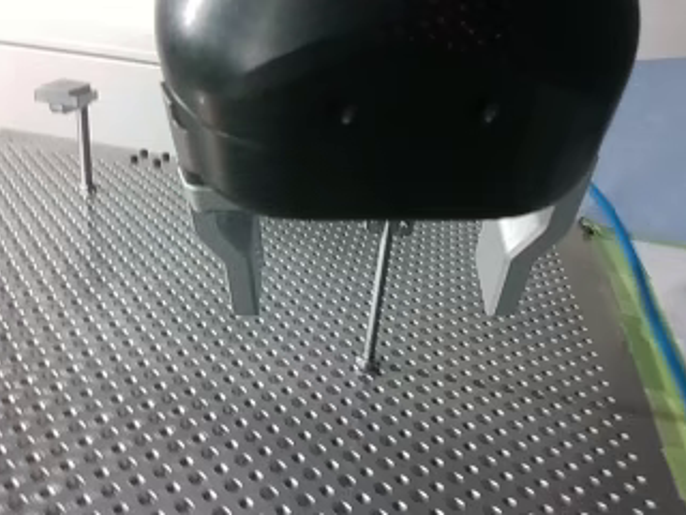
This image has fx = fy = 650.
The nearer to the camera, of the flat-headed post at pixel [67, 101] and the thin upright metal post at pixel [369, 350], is the thin upright metal post.
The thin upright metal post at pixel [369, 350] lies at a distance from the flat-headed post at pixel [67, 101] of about 0.395 m.
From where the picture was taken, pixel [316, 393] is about 0.432 m away.
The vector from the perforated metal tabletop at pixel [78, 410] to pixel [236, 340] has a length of 0.128 m.
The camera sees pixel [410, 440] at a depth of 0.398 m.
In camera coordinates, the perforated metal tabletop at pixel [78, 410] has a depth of 0.389 m.
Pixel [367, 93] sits 0.083 m from the camera.
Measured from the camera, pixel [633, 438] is 0.427 m away.
